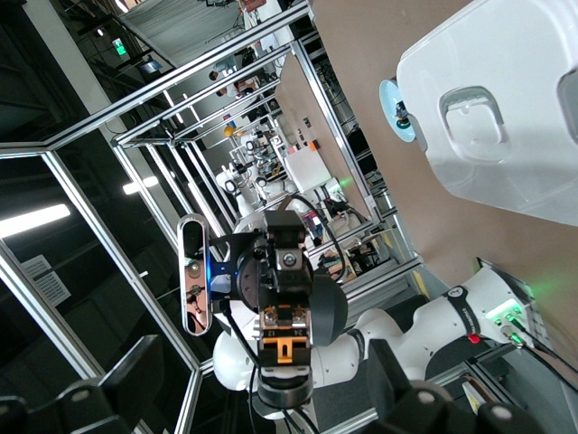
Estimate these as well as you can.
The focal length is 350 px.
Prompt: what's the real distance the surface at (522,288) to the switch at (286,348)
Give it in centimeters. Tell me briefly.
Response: It comes to 73.9 centimeters.

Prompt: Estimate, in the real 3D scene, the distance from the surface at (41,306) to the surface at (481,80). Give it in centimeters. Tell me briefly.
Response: Somewhere around 112.2 centimeters.

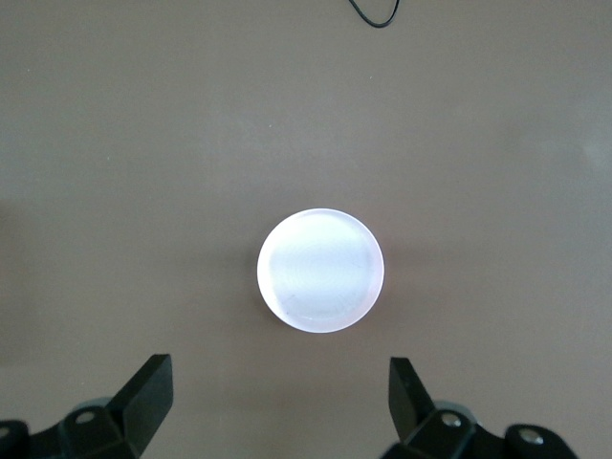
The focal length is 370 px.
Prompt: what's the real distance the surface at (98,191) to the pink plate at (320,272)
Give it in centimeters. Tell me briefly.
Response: It comes to 34.5 centimeters.

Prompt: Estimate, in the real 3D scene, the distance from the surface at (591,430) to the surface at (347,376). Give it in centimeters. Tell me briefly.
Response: Somewhere around 39.9 centimeters.

